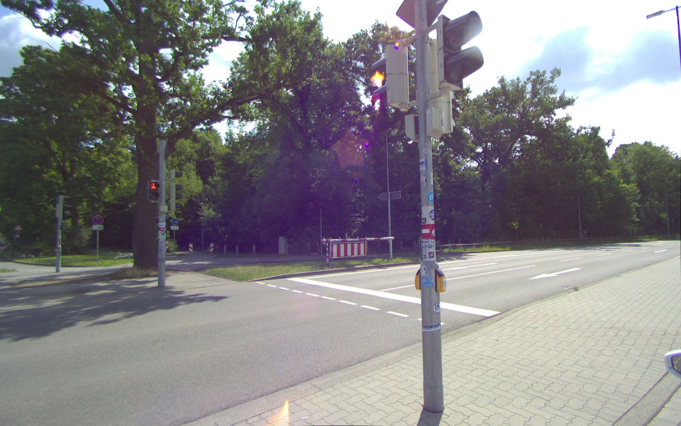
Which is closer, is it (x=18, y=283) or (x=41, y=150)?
(x=18, y=283)

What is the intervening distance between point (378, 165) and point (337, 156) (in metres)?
9.13

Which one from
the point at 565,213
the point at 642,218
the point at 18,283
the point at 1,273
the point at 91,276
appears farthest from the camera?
the point at 642,218

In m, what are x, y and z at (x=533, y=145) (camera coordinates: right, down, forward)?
(29.33, -10.37, 53.81)

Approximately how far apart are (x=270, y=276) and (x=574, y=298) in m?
8.42

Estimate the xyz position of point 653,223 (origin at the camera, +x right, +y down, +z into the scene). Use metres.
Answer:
(64.89, 1.66, 72.93)

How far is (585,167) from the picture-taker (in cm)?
4240

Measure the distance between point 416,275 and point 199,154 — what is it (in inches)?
1869

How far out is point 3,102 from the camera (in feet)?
109

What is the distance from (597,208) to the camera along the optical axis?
5382 cm

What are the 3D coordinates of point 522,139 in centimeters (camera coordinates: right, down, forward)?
(2607, -1058, 5079)

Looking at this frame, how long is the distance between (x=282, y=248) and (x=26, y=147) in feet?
83.4

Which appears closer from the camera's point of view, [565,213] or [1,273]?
[1,273]

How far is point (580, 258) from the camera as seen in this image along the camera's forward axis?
55.4 ft

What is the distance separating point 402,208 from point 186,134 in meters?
22.4

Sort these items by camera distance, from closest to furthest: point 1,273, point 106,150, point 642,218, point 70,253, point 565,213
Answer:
point 1,273, point 70,253, point 106,150, point 565,213, point 642,218

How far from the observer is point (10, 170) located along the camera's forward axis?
108 feet

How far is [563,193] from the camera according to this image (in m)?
50.5

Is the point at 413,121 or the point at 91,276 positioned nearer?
the point at 413,121

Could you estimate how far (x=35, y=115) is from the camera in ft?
112

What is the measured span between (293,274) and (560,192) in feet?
170

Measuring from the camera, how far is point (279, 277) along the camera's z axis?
11.4 meters

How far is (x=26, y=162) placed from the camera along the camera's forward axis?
32.5m
